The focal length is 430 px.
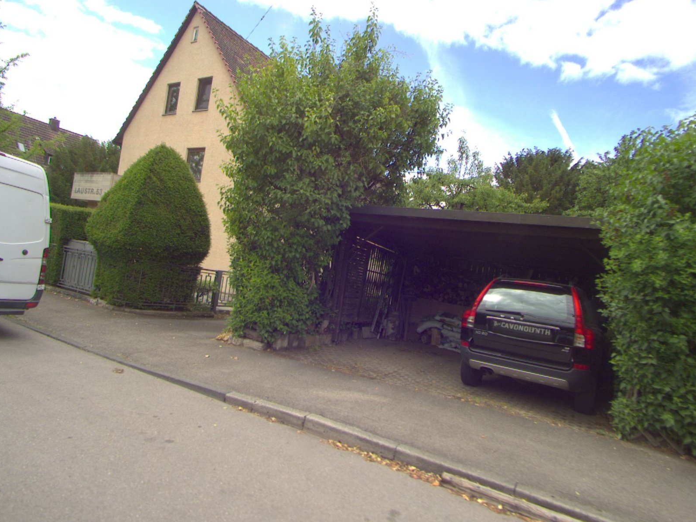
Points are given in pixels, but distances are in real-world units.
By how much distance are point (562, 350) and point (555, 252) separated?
260 centimetres

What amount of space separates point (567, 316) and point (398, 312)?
4.88 m

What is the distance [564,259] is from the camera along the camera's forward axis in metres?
8.20

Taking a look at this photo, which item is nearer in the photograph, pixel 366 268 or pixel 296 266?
pixel 296 266

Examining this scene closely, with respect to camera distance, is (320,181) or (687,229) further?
(320,181)

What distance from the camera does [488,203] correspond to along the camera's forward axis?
39.5ft

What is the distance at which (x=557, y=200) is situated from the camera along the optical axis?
23.1m

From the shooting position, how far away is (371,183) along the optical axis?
8841 millimetres

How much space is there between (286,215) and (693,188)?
209 inches

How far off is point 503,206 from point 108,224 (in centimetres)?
1001

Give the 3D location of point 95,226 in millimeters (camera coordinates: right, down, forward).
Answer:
(-5692, -733, 9571)

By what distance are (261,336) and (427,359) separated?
135 inches

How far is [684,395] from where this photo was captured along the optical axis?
14.1ft

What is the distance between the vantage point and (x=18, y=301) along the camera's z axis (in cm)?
631

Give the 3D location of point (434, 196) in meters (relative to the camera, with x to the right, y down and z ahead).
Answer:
(2.31, -1.63, 11.50)

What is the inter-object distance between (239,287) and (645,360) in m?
5.89

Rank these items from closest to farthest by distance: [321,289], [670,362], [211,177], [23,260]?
[670,362] < [23,260] < [321,289] < [211,177]

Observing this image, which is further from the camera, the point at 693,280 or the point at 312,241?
the point at 312,241

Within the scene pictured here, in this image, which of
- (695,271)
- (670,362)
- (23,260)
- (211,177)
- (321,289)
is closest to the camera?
(695,271)

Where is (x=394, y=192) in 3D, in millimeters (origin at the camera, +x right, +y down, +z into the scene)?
(1012, -1422, 9421)

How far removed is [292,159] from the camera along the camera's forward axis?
6760 mm

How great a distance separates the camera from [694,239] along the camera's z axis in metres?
4.18

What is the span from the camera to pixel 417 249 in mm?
11282
